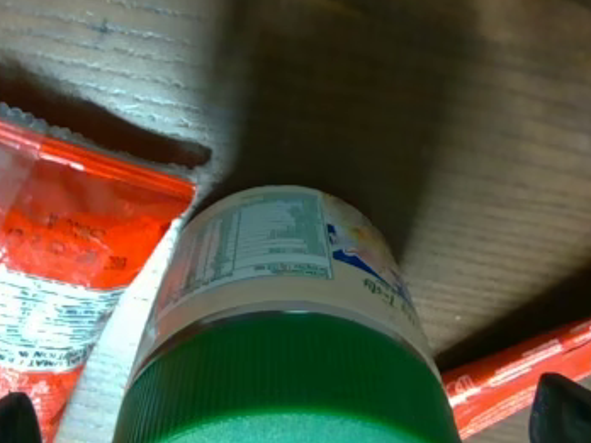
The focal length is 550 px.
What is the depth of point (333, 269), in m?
0.11
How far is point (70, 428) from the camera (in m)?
0.20
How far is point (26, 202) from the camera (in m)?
0.13
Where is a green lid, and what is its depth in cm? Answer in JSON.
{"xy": [286, 435], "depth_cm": 7.9}
